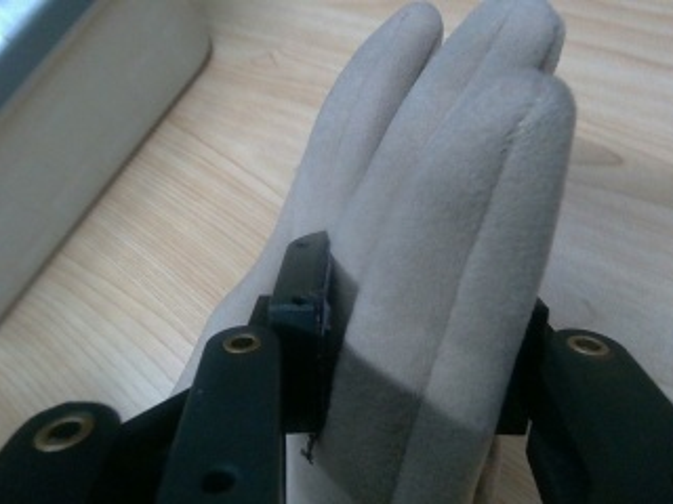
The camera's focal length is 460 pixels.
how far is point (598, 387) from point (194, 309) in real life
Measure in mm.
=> 193
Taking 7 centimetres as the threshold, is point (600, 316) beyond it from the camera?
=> Yes.
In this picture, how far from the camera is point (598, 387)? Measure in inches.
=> 2.5
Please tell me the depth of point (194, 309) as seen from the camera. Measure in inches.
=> 8.8
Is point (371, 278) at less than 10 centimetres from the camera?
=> Yes.
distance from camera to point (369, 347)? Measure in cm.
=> 7.4
